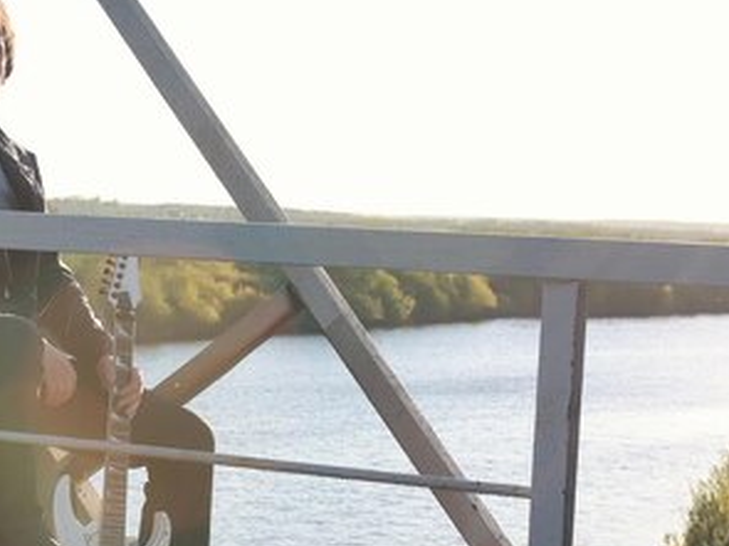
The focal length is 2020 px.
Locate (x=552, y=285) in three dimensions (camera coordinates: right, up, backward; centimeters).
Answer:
(25, -2, -273)

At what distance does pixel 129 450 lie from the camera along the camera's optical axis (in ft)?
10.2

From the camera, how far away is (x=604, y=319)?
2059 inches

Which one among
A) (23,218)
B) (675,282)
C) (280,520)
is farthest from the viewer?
(280,520)

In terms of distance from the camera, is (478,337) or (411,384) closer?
(411,384)

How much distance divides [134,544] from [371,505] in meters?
14.3

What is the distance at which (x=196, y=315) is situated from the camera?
2972cm

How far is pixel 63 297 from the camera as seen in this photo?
153 inches

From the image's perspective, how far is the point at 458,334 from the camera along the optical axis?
4126 centimetres

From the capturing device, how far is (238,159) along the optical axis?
388 centimetres

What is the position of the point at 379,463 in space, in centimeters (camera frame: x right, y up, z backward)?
(15, -188, -1990)

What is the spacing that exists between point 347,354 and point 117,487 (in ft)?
1.83

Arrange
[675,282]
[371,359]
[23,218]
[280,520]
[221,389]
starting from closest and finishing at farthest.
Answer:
[675,282] → [23,218] → [371,359] → [280,520] → [221,389]

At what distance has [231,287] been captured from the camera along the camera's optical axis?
1228 inches

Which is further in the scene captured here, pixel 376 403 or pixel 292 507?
pixel 292 507

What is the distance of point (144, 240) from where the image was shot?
2.93 m

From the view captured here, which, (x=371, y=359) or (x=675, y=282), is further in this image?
(x=371, y=359)

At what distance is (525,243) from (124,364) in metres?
1.04

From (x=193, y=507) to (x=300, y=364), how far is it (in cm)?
2862

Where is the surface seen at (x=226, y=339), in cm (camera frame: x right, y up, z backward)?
(-26, -13, -385)

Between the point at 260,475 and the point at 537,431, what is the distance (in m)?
15.9

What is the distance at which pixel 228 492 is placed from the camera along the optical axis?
17.4 meters

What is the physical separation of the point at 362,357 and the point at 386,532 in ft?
41.8
